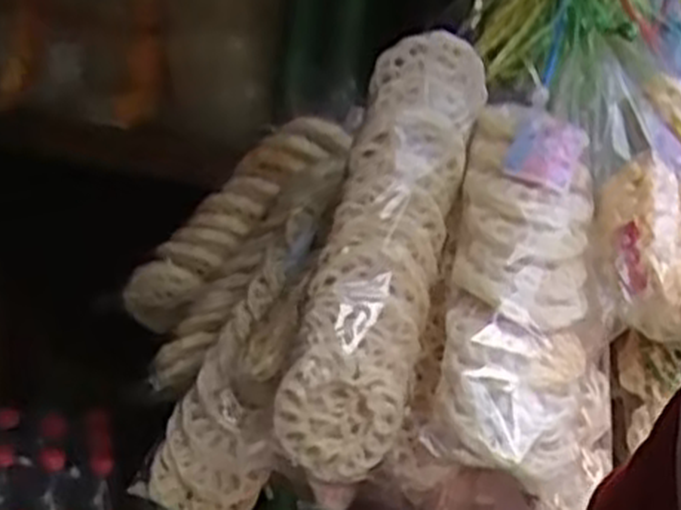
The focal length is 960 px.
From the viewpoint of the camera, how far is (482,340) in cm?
71.5

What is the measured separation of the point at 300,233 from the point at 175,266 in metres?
0.199

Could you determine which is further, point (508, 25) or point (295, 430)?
point (508, 25)

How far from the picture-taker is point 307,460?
75.6cm

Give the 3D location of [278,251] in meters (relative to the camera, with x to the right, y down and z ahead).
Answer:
(-0.061, -0.004, 0.938)

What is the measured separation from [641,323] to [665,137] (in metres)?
0.183

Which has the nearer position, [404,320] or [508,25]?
[404,320]

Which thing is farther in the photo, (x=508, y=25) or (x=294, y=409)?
(x=508, y=25)

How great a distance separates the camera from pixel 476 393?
69.7 centimetres

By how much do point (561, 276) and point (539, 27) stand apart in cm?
32.2

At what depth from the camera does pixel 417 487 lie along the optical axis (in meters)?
0.784

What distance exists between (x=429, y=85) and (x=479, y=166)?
0.275 feet

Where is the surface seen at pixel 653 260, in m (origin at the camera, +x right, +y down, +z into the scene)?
(0.244, 0.004, 0.759)

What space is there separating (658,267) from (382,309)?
216mm

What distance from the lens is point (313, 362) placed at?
74.3 cm

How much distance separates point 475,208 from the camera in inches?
30.88

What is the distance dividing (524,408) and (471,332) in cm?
6.8

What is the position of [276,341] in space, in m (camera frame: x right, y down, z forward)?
(-0.054, 0.074, 0.814)

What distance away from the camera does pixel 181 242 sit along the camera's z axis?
105.1 centimetres

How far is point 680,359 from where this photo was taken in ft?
2.770

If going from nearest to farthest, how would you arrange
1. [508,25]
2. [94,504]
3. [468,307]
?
[468,307]
[508,25]
[94,504]

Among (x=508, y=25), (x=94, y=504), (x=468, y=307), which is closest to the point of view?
(x=468, y=307)

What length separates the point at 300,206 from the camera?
0.950 metres
